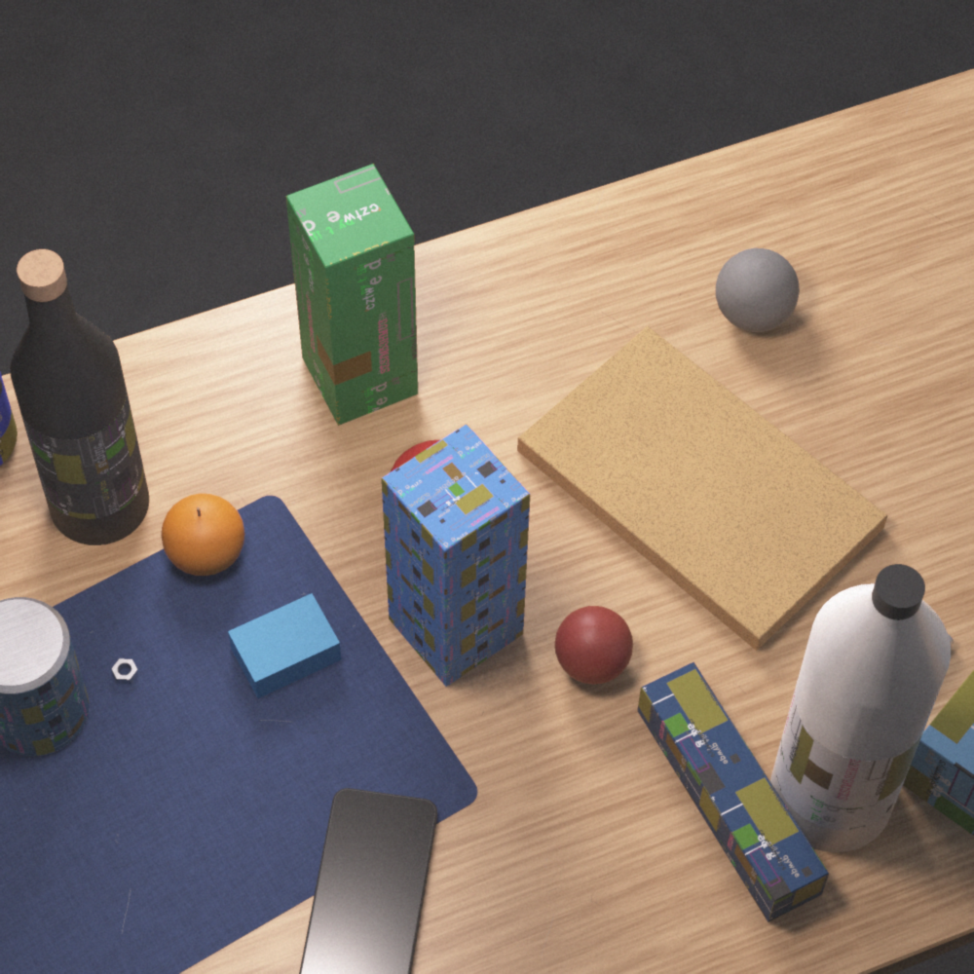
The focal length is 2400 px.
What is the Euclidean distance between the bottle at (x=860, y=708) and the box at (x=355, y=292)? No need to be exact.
0.5 m
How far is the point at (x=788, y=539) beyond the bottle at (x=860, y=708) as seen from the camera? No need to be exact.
0.3 m
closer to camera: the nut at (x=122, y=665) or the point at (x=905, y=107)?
the nut at (x=122, y=665)
